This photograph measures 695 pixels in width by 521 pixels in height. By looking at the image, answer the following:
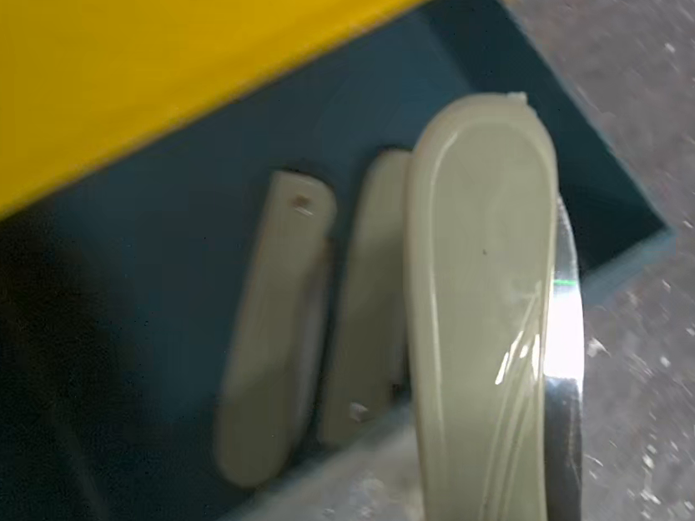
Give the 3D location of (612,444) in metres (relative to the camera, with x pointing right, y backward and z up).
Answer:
(0.158, -0.305, -0.105)

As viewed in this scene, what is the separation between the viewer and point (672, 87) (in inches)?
14.55

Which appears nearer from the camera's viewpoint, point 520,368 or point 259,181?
point 520,368

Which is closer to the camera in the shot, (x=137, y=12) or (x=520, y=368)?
(x=520, y=368)

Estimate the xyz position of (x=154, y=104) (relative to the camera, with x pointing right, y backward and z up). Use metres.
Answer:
(-0.044, -0.157, 0.035)

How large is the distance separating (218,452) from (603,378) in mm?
230

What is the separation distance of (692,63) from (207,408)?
1.274ft

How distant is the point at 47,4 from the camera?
0.171m

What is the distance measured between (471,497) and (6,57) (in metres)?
0.152

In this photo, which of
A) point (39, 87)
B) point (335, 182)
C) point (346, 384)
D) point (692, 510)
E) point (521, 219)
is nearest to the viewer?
point (521, 219)

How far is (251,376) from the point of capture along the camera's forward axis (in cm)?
20.1

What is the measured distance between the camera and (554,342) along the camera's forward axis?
7.8 centimetres

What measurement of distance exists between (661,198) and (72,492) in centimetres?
34.5

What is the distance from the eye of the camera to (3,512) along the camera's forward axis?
0.169 metres

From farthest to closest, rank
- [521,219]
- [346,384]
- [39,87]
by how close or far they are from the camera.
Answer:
[346,384] > [39,87] > [521,219]

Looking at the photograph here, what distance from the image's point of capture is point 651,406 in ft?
1.007

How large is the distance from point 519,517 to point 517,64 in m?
0.133

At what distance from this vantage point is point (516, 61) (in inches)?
6.64

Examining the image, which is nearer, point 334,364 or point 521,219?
point 521,219

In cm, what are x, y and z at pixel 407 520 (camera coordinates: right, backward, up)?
(3.5, -31.9, -14.0)

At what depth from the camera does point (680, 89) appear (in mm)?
368

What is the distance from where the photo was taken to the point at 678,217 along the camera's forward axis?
0.339 metres

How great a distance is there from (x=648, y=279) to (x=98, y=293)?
0.296 m
